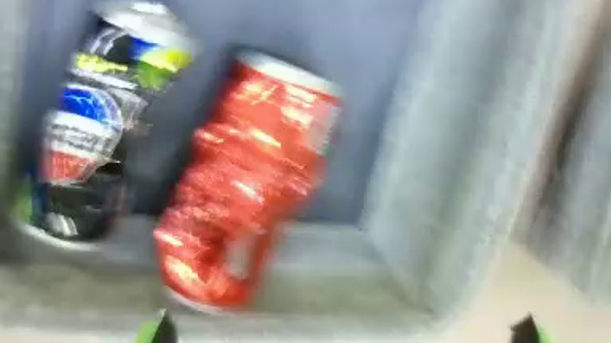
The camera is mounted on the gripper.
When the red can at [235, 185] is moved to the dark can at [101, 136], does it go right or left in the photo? left
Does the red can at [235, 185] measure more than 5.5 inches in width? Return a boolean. false
